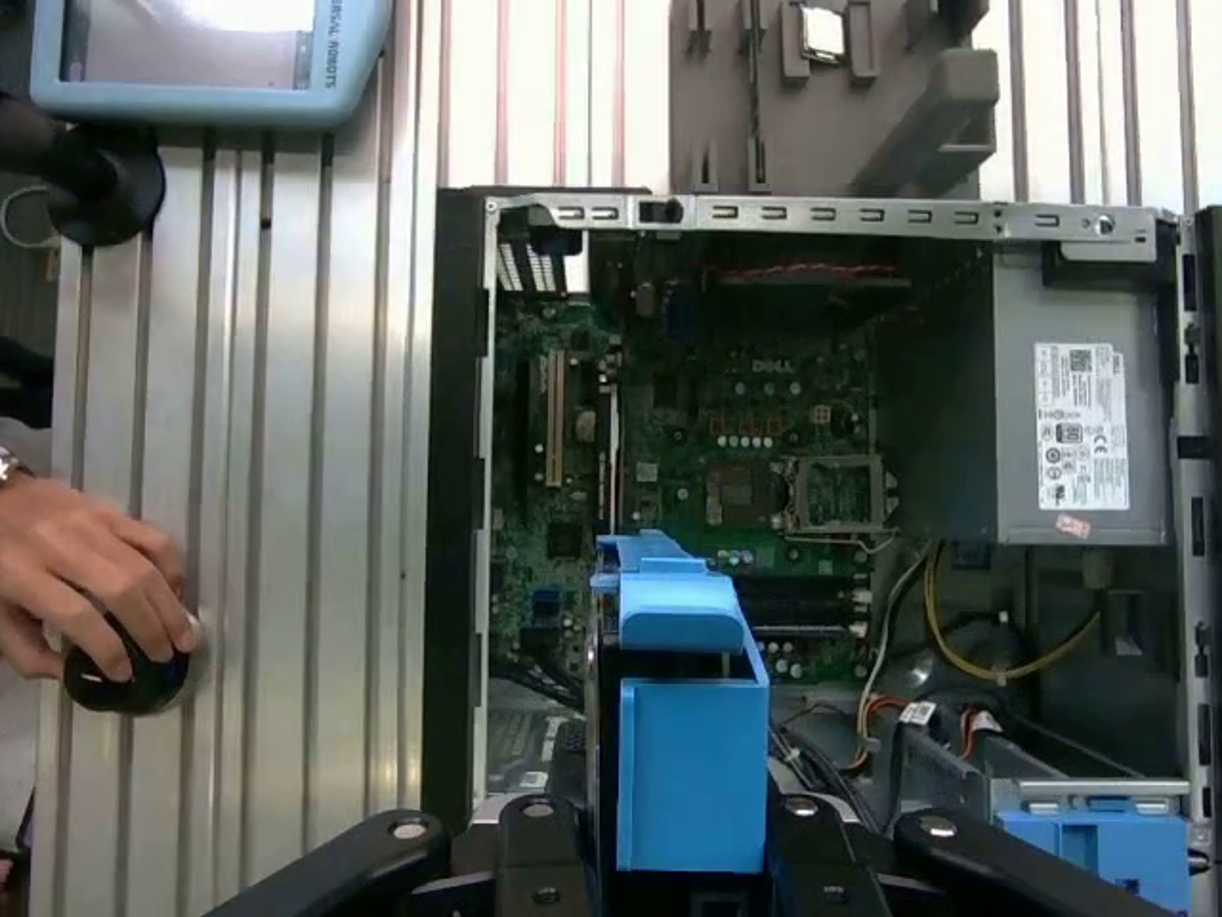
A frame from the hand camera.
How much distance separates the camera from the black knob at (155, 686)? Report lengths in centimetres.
45.7cm
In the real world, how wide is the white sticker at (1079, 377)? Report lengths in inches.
1.6in
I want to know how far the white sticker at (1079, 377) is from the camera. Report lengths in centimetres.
35.0cm
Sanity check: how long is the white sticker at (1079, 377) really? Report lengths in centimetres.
7.7cm
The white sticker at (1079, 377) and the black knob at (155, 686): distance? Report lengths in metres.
0.536m
